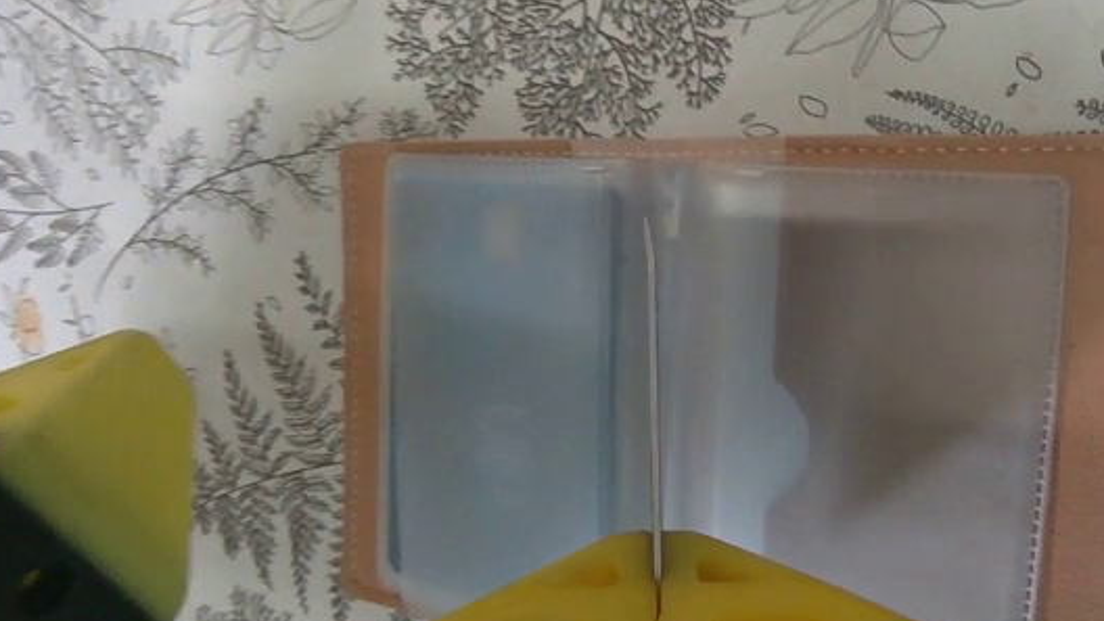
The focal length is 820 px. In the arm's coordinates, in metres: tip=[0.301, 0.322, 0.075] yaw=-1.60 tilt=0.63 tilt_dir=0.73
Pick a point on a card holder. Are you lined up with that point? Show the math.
Card holder: pixel (893, 373)
Spot straight below the gripper: (800, 468)
Offset right in the picture: about 0.017 m
Offset up in the picture: about 0.016 m
Picture right, in the arm's axes = (cos(yaw), sin(yaw)) = (cos(-1.60), sin(-1.60)) = (-0.029, -1.000)
Picture up, in the arm's axes = (-sin(yaw), cos(yaw)) = (1.000, -0.029)
Move = offset right * picture right + offset up * picture up = 0.017 * (-0.029, -1.000) + 0.016 * (1.000, -0.029) = (0.016, -0.017) m
New position = tip + move = (0.301, 0.322) + (0.016, -0.017) = (0.317, 0.305) m
Distance to move = sqrt(0.016^2 + (-0.017)^2) = 0.023 m
Lined up (within 0.02 m)? 0.023 >= 0.02, so no
